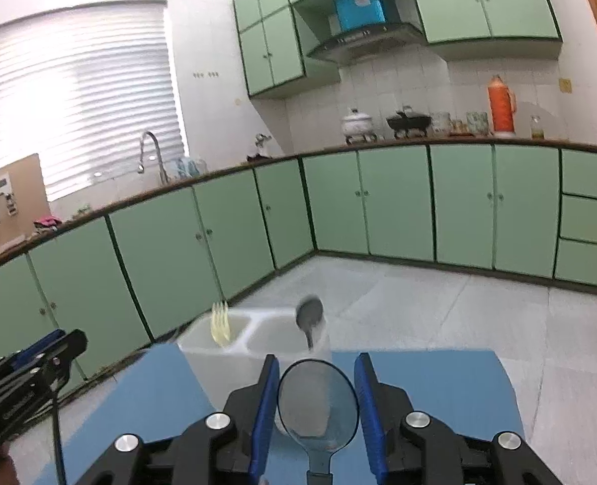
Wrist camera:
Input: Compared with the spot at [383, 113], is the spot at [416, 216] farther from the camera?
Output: No
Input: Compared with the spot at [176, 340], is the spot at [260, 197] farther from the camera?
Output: Yes
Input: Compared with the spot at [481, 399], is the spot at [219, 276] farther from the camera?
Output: Yes
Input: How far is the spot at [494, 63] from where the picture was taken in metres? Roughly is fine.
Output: 1.5 m
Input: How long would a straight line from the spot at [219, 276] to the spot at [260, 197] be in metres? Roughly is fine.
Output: 0.6 m
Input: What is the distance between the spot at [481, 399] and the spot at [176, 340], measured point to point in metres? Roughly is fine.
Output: 1.5 m
